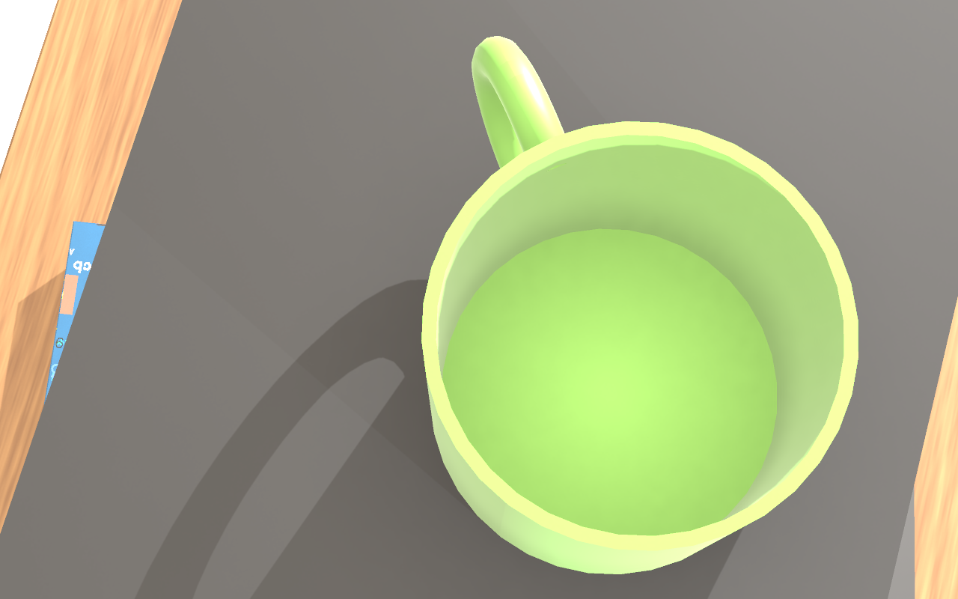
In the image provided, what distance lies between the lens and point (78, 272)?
1.06 metres

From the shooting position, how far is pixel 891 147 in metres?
0.46

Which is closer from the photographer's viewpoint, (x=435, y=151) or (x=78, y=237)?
(x=435, y=151)

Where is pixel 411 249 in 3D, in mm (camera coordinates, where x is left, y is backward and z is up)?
(17, -450, 13)

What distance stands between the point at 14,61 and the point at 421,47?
144.0cm

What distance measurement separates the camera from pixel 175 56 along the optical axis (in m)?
0.46

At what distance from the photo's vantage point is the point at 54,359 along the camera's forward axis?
41.31 inches

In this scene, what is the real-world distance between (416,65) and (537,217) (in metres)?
0.07

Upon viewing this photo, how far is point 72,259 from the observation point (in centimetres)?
106.2

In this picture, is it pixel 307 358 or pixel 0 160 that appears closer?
pixel 307 358

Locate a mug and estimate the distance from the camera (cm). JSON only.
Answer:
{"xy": [629, 334], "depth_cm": 44.2}

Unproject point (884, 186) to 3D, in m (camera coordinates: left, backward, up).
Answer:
(-0.105, -0.454, 0.029)

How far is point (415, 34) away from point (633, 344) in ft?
0.33

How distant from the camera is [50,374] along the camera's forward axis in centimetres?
104.7

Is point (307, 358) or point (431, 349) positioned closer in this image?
point (431, 349)

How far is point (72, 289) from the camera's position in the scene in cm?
105.8

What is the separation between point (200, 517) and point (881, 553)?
0.17 metres

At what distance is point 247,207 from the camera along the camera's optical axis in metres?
0.45
